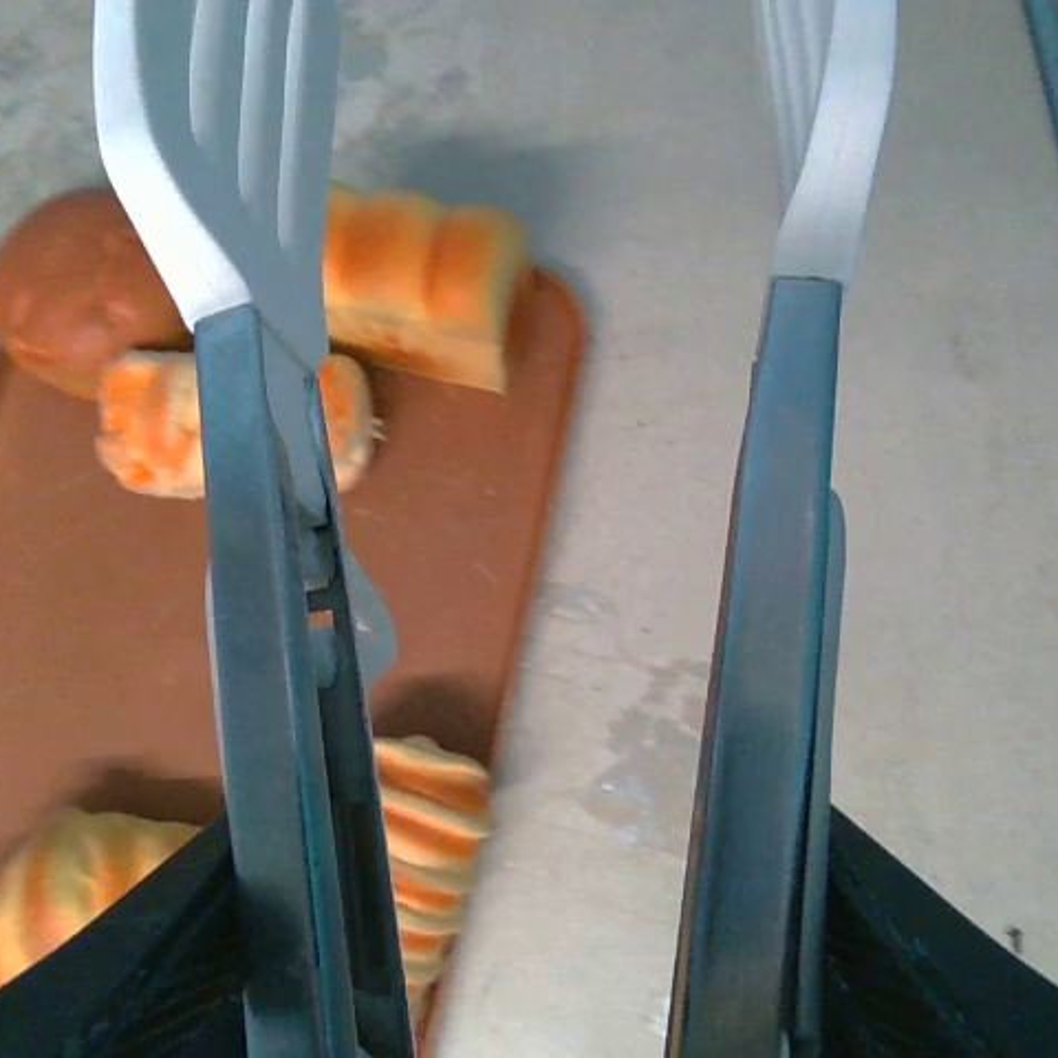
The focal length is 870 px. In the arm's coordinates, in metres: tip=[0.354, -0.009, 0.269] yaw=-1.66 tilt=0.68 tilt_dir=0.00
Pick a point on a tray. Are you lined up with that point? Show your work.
Tray: at (45, 684)
Where the gripper would land if lowered vertically: (581, 729)
Error right in the picture ≈ -0.232 m
Error up in the picture ≈ 0.020 m
Picture right, in the arm's axes = (cos(yaw), sin(yaw)) = (cos(-1.66), sin(-1.66)) = (-0.089, -0.996)
Picture up, in the arm's axes = (-sin(yaw), cos(yaw)) = (0.996, -0.089)
Move = error right · picture right + error up · picture up = -0.232 · (-0.089, -0.996) + 0.020 · (0.996, -0.089) = (0.041, 0.229) m
Goal = tip + move = (0.354, -0.009) + (0.041, 0.229) = (0.395, 0.220) m
Length of the move = √(0.041² + 0.229²) = 0.233 m
Lined up (within 0.02 m)? 0.233 ≥ 0.02, so no
